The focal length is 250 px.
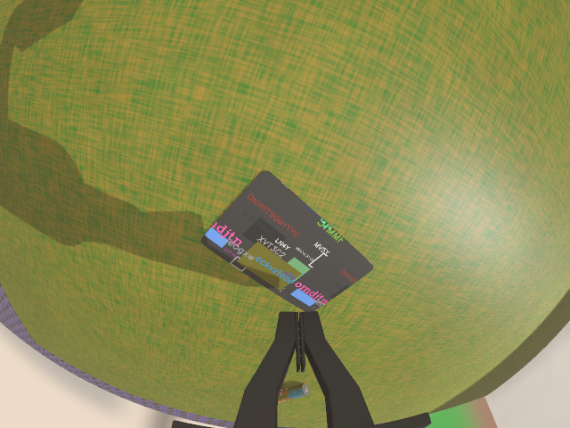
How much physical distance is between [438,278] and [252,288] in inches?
5.02

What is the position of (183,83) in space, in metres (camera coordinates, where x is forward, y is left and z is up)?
(0.089, 0.043, 0.056)

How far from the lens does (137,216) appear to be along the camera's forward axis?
11.9cm

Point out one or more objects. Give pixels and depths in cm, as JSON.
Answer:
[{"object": "card", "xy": [285, 245], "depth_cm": 12.8}, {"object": "battery", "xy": [293, 392], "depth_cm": 20.4}]

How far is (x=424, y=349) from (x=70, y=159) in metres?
0.33

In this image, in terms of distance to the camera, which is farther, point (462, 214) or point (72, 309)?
point (72, 309)

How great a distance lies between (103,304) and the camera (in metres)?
0.16

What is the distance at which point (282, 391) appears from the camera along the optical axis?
0.21 m

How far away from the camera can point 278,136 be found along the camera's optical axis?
0.10 metres

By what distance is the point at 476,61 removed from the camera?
0.266 ft

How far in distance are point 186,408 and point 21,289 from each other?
0.940 ft

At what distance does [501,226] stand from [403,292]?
0.292ft

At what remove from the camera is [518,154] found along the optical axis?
0.10 meters

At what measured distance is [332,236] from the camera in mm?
126

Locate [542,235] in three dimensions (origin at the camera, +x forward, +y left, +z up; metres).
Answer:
(0.136, -0.235, -0.020)

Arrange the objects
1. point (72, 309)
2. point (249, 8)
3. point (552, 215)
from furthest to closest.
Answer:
1. point (72, 309)
2. point (552, 215)
3. point (249, 8)

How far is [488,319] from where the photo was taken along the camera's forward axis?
18.5 cm
